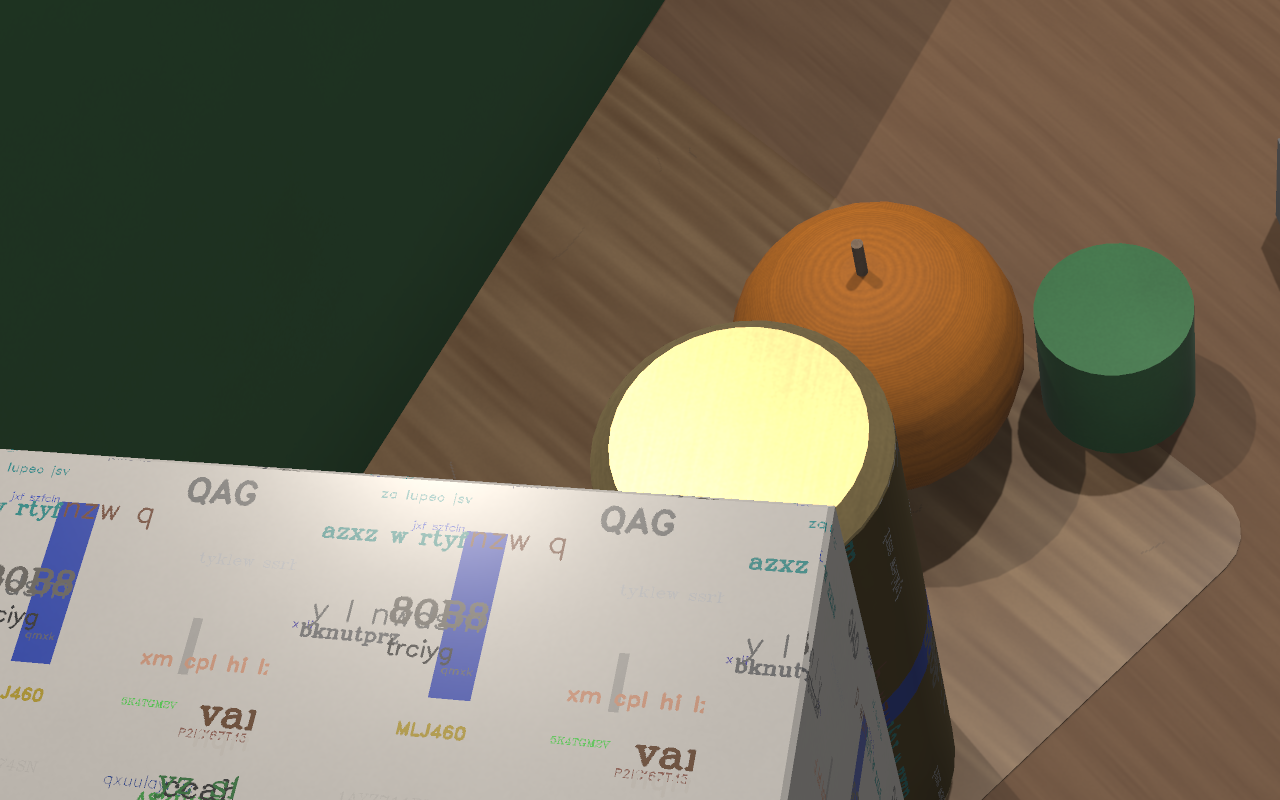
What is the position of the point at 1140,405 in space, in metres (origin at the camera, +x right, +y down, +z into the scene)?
(0.107, 0.001, 0.603)

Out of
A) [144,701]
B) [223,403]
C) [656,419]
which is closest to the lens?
[144,701]

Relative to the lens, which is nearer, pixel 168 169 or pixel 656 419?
pixel 656 419

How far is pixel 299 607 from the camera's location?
1.271 feet

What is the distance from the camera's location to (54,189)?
511 millimetres

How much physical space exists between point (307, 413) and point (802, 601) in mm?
264

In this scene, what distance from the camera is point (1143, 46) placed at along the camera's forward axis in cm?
67.8

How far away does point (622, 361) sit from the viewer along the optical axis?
65.5cm

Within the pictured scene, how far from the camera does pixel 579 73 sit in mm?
683

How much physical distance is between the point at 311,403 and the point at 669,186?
0.370 feet

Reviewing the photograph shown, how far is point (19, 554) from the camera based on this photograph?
400 mm

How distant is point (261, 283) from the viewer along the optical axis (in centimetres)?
58.4

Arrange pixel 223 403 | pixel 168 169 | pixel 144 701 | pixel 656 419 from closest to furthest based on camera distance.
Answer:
pixel 144 701
pixel 656 419
pixel 168 169
pixel 223 403

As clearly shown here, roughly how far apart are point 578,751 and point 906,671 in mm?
164

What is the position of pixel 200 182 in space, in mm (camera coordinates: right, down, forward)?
(-86, -43, 552)

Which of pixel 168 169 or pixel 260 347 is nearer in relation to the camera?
pixel 168 169

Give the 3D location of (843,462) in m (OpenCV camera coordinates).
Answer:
(0.034, 0.011, 0.474)

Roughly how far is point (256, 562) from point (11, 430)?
14.6cm

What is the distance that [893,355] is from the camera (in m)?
0.579

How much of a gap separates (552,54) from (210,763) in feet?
1.050

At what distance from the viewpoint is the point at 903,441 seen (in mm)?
586

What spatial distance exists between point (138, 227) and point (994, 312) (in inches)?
7.02
